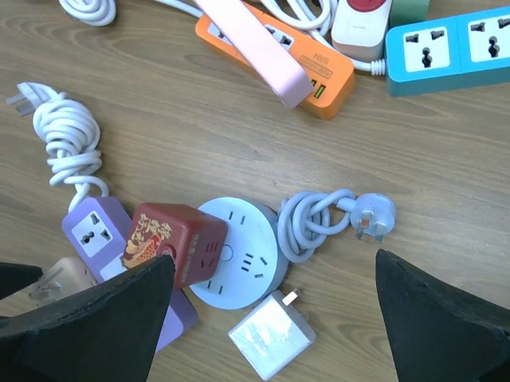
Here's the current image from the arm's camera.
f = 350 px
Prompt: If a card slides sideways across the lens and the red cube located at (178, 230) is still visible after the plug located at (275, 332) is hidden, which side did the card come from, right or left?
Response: Right

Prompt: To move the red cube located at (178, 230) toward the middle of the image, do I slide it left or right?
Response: Right

